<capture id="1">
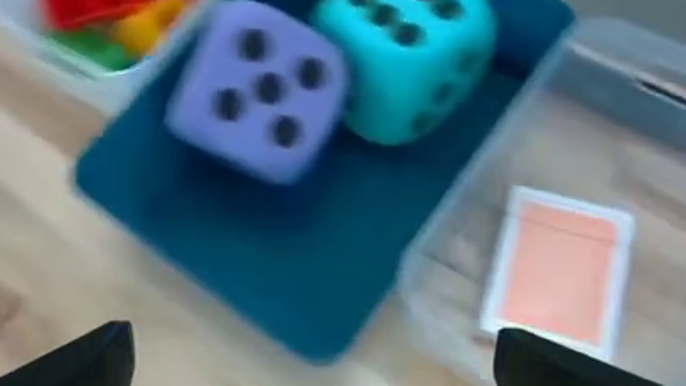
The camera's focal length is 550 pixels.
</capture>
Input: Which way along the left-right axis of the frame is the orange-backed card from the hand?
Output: right
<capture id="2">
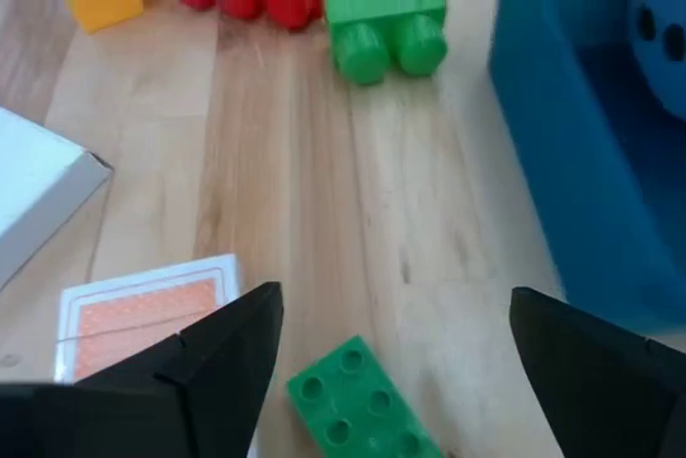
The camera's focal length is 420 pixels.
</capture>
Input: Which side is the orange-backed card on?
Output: left
